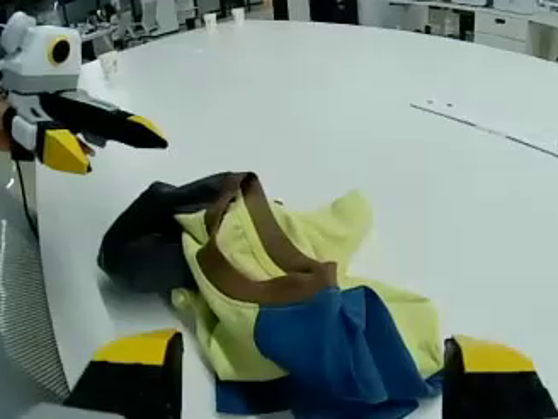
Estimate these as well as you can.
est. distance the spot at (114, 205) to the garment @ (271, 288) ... 27.3 cm.
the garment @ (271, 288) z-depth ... 20.7 cm.
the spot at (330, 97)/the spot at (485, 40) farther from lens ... The spot at (485, 40).
